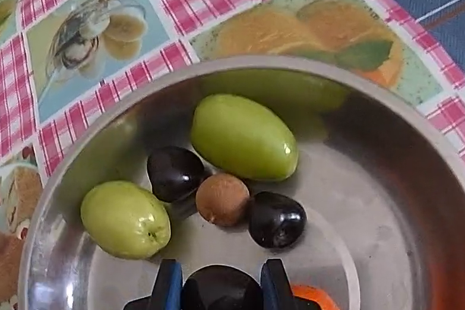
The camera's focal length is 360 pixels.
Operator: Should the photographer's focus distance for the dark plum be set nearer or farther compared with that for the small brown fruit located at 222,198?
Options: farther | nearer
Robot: nearer
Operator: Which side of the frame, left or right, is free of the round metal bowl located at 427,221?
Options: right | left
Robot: left
